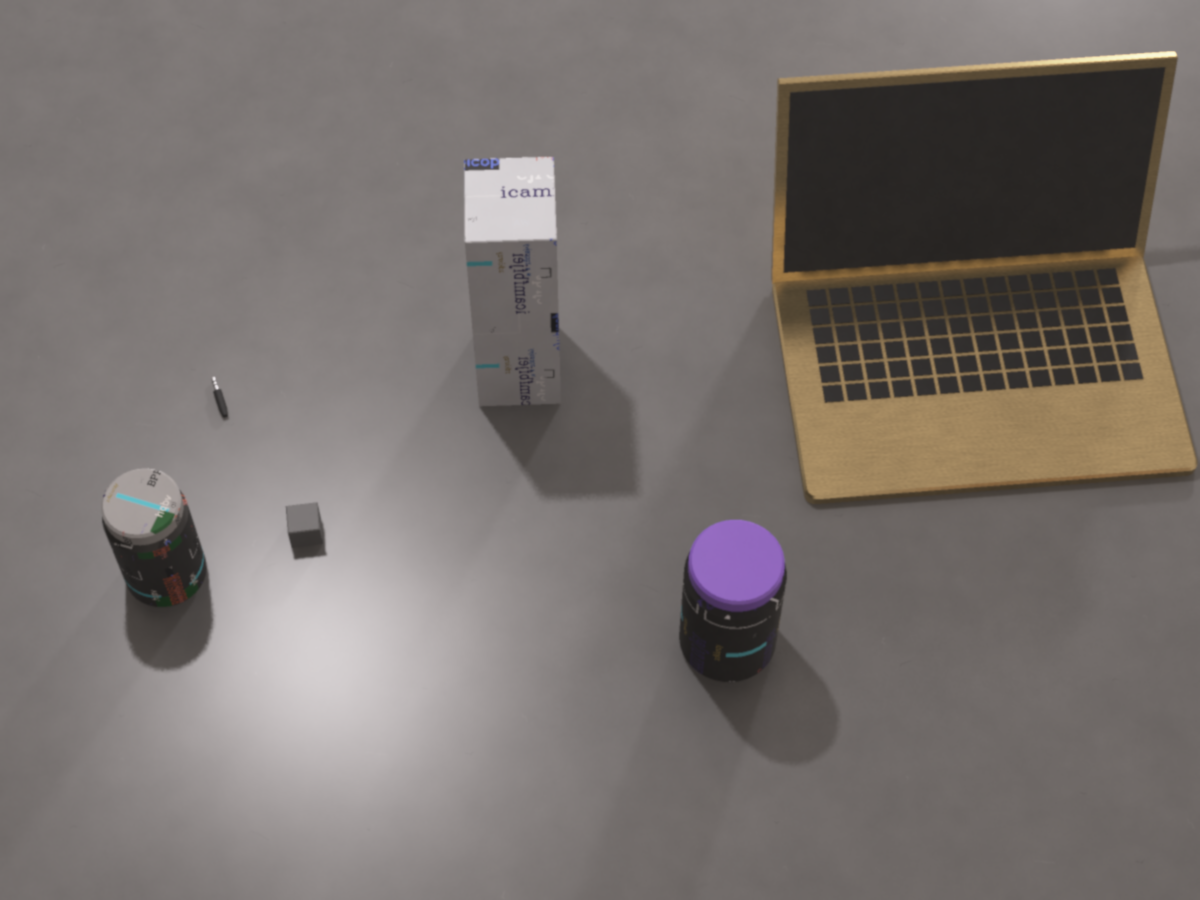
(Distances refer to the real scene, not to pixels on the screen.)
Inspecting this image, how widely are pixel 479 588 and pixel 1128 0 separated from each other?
0.84 m

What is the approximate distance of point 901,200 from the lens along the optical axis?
1785mm

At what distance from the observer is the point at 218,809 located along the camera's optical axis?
160.2 centimetres

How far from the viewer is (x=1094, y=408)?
1766 millimetres

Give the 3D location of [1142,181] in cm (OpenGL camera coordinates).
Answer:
(44.7, 22.1, -179.3)

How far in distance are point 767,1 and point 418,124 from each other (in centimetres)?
34.7

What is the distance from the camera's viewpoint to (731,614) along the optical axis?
155.6 cm

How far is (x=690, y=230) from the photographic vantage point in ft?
6.14

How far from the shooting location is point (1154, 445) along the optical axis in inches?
68.84

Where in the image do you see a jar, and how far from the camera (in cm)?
(732, 600), 154.2 cm

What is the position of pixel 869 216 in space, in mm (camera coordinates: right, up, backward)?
(222, 192, -1793)

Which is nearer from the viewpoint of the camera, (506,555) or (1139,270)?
(506,555)

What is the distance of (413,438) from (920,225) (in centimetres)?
45.4

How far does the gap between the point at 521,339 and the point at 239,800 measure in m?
0.41

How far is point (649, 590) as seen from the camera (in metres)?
1.69

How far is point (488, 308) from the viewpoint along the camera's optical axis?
1.66 metres

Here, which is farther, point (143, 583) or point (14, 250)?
point (14, 250)

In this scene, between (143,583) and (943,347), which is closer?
(143,583)
